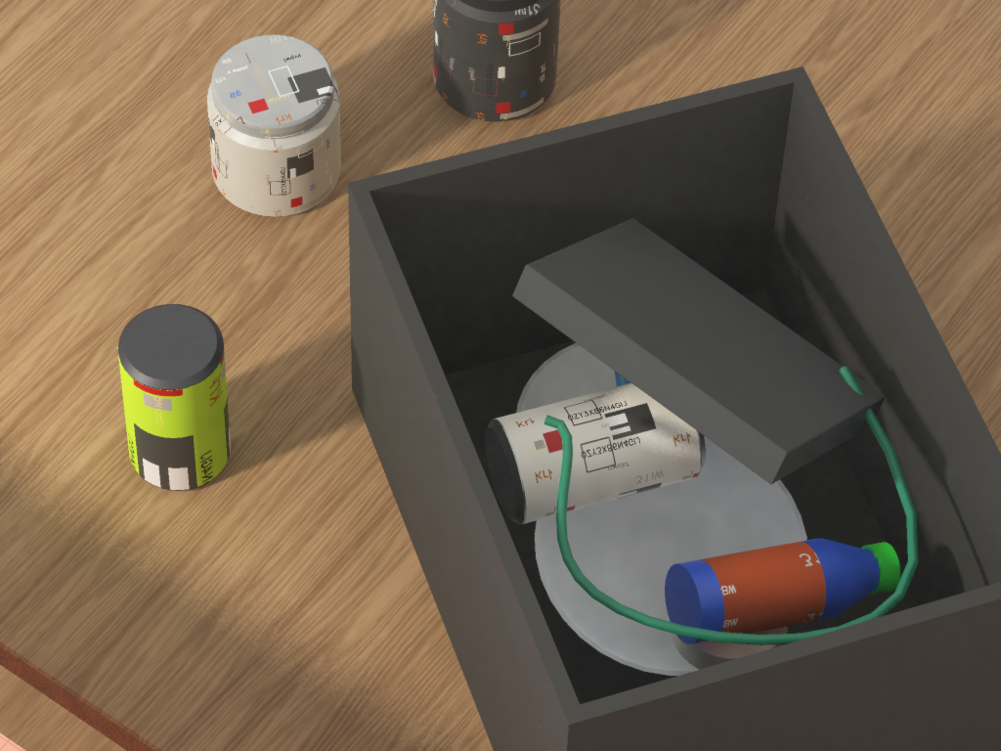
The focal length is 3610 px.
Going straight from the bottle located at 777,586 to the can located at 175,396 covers 0.4 m.
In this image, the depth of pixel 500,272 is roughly 2.3 m.
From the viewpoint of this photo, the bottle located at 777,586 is 2.1 m away.
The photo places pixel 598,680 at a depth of 2.3 m.
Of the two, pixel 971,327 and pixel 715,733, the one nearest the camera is pixel 715,733.
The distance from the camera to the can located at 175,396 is 2.2 m.
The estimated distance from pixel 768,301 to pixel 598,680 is 0.3 m.
